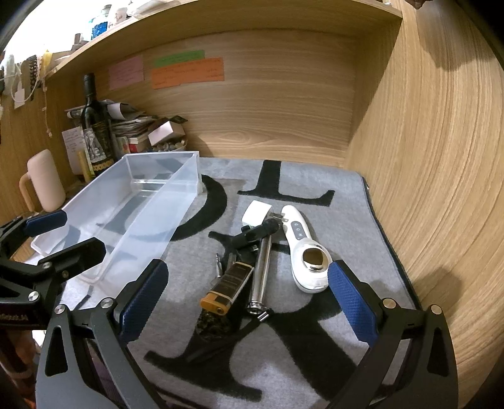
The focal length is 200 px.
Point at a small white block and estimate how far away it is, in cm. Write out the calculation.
Position in the image: (256, 212)
Edges: (247, 224), (264, 203)
Apparent size = sqrt((264 - 247)**2 + (224 - 203)**2) = 27 px
Physical size ~ 3.6 cm
Distance = focal length * physical size / apparent size = 200 * 3.6 / 27 = 26.7 cm
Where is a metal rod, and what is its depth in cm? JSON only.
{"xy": [262, 268], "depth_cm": 20.2}
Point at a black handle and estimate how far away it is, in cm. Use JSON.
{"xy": [258, 231], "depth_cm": 23.4}
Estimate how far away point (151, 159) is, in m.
0.317
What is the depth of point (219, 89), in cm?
40.9
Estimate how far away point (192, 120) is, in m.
0.464
